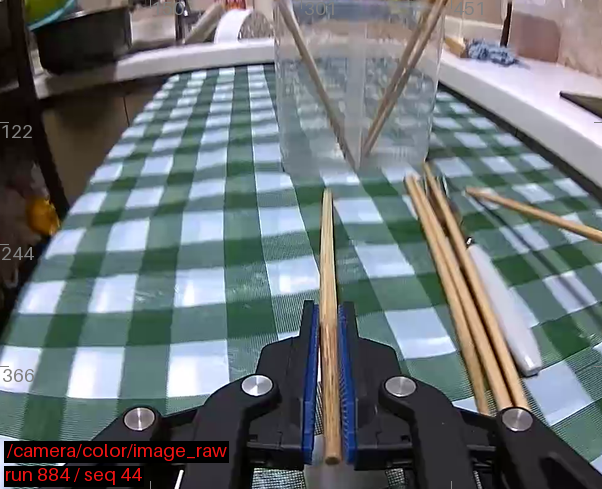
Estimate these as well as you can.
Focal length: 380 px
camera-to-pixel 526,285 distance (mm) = 211
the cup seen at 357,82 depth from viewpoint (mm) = 291
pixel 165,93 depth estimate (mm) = 592
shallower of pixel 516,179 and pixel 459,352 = pixel 459,352
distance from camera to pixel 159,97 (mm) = 572
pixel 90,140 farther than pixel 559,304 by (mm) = 543
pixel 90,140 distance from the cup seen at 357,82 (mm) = 697
